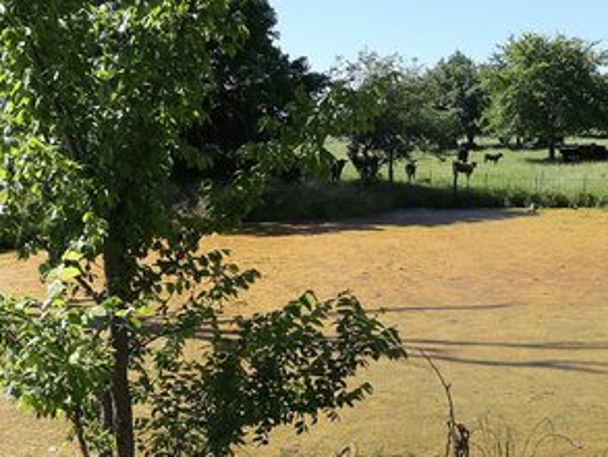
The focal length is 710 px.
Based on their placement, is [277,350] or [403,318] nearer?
[277,350]

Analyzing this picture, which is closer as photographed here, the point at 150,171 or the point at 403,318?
the point at 150,171

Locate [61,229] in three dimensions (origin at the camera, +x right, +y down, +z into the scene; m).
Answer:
(-0.87, 0.00, 2.58)

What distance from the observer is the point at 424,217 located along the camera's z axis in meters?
19.1

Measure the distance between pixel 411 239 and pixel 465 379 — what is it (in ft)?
28.3

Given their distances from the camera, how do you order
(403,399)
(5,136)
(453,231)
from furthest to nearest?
1. (453,231)
2. (403,399)
3. (5,136)

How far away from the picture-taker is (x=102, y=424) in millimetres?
3179

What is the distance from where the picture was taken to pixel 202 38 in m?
2.80

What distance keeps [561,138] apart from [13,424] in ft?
120

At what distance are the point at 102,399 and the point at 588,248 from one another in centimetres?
1227

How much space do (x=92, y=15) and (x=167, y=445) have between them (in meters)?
1.83

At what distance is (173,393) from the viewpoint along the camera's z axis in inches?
122

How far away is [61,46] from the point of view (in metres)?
2.47

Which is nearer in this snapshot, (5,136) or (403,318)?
(5,136)

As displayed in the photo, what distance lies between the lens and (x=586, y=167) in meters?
29.8

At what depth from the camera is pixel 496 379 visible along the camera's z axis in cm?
627

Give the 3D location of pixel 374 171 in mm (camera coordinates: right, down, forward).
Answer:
(2315, -1908, 22926)

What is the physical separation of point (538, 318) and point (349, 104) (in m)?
6.33

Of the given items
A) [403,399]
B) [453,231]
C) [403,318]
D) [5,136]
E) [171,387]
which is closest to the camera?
[5,136]

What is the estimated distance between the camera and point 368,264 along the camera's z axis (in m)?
12.0

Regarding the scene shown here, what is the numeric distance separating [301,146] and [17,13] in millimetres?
1120

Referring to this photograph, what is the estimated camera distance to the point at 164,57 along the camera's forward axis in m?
2.69

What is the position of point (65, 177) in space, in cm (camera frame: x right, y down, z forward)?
(-83, -18, 249)
